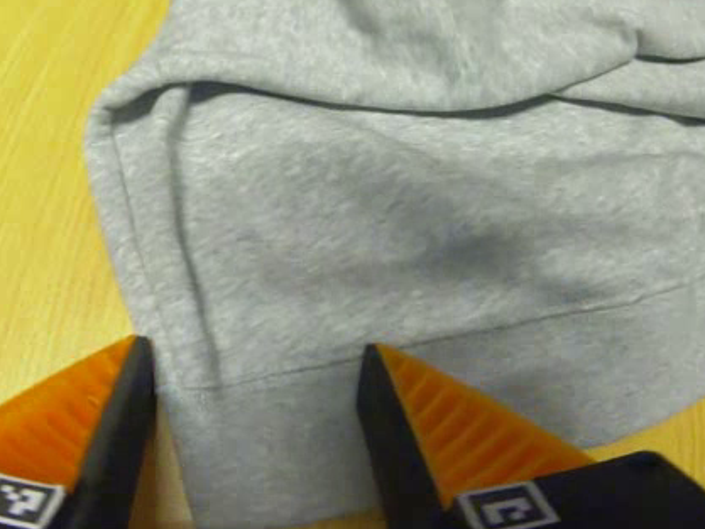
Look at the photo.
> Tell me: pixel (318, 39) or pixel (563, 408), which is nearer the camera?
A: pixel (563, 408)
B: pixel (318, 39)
A
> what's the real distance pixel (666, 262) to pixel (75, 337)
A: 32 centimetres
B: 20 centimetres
B
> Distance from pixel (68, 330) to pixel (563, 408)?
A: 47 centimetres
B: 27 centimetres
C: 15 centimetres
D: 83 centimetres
C
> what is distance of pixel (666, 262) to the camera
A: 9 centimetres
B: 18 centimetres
B
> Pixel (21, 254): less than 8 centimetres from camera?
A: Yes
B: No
B
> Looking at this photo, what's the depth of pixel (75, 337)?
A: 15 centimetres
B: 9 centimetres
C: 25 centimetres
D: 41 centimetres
A
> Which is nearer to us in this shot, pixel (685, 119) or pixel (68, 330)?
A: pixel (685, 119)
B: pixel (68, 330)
B
